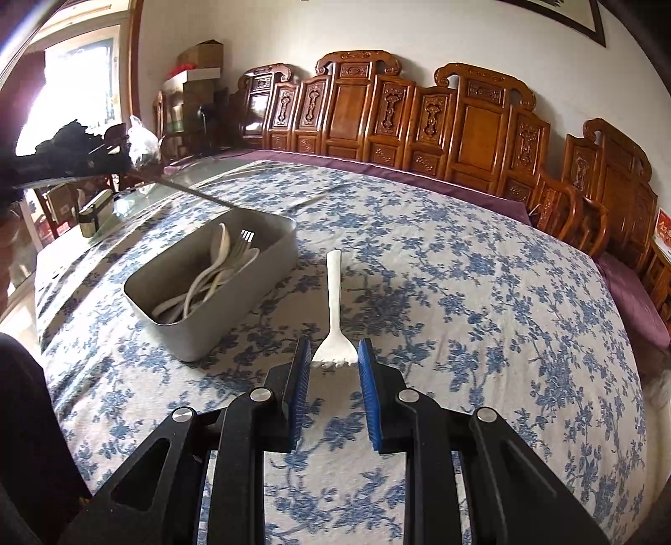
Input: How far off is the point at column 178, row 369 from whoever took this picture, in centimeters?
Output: 20.5 centimeters
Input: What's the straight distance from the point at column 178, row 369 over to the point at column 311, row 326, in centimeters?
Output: 14.2 centimeters
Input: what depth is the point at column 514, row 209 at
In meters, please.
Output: 0.866 meters
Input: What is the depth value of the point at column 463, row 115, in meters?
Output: 0.929 meters
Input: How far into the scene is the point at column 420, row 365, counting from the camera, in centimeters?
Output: 22.3 centimeters
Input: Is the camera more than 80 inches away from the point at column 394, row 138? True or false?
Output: False
